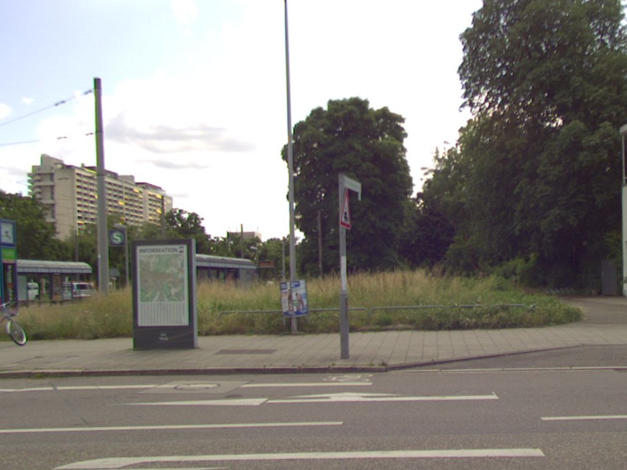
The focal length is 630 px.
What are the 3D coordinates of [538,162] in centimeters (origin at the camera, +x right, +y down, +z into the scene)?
(1090, -343, 2975)

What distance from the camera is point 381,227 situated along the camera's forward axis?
62492 millimetres

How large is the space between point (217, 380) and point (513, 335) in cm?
705

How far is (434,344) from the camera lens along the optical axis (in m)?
13.2

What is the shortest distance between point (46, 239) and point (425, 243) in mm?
48192

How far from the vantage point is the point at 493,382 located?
907cm

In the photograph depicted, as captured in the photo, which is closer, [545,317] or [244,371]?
[244,371]

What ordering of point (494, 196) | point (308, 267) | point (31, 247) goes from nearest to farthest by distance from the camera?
1. point (494, 196)
2. point (308, 267)
3. point (31, 247)

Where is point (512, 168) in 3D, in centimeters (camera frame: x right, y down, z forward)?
(1108, -359, 3413)

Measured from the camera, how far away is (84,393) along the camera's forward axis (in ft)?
32.0

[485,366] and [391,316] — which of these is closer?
[485,366]

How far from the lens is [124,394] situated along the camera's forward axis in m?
9.49

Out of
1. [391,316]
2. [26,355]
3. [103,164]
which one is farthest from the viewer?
[103,164]

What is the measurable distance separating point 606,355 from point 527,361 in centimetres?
155

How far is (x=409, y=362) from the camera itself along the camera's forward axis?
11093 mm

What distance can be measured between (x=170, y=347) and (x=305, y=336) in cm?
353

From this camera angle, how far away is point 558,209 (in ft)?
95.3

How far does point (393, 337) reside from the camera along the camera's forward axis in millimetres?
14744

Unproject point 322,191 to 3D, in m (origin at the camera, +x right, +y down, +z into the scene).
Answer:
(1.09, -4.03, 62.12)

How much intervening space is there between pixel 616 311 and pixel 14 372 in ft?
54.9

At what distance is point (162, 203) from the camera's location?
213 ft

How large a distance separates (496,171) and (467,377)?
24929mm

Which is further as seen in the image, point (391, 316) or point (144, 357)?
point (391, 316)
